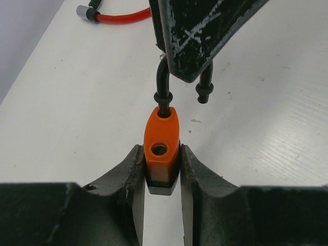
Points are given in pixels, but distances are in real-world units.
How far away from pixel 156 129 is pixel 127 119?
0.698 feet

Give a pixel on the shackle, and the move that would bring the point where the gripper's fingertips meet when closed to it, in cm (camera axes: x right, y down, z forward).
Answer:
(162, 85), offset (-0.1, -3.9, -4.1)

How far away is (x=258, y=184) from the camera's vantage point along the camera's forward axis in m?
0.224

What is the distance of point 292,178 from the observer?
8.35 inches

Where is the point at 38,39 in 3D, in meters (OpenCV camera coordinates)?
(-0.321, -0.217, 0.506)

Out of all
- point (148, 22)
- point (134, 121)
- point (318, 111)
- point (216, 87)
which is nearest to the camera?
point (318, 111)

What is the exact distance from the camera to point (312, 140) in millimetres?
213

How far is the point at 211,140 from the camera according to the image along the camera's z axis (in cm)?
25.8

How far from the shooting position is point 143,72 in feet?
1.091

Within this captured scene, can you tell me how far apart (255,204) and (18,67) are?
0.642m

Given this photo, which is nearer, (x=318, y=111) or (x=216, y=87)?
(x=318, y=111)

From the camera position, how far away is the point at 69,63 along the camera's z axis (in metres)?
0.421

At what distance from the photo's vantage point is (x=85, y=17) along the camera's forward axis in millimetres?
415

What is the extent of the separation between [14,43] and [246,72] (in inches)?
21.34

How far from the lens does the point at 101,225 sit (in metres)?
0.051

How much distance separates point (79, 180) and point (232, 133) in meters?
0.254

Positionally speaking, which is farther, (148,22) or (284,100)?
(148,22)

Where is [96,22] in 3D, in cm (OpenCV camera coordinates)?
(-14.2, -21.5, 41.9)
